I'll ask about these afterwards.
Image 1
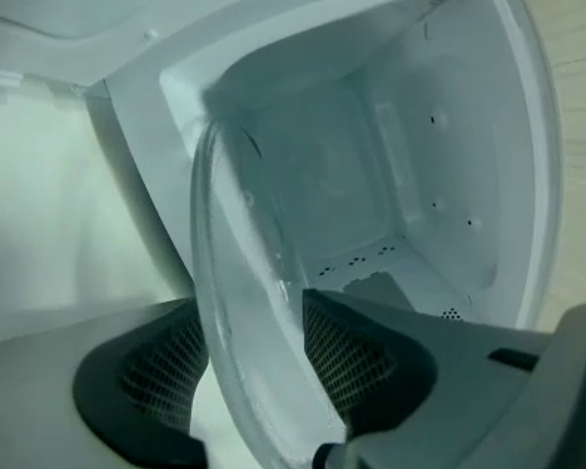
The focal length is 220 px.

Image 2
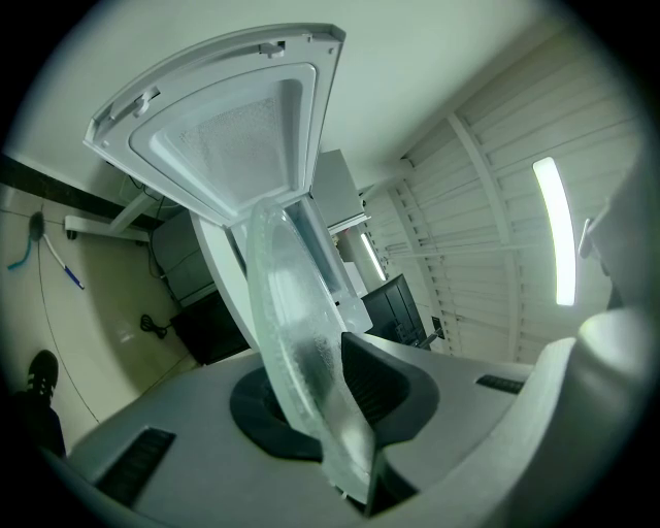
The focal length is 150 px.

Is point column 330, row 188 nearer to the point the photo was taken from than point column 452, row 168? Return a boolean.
true
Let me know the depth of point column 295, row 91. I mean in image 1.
about 27.7 cm
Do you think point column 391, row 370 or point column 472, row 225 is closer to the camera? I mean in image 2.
point column 391, row 370
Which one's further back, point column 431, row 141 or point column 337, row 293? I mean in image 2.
point column 431, row 141
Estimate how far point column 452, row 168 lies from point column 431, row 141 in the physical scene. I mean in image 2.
about 42.6 cm
